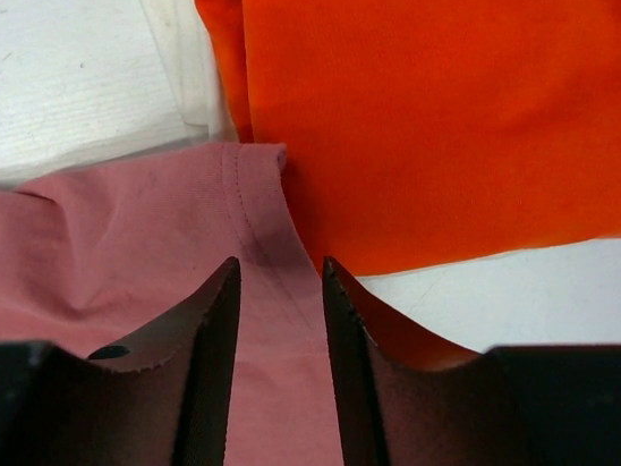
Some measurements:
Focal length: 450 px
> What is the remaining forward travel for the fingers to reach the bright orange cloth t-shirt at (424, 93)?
49 mm.
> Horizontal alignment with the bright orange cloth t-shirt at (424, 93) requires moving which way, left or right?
Right.
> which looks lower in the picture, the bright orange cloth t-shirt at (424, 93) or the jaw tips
The jaw tips.
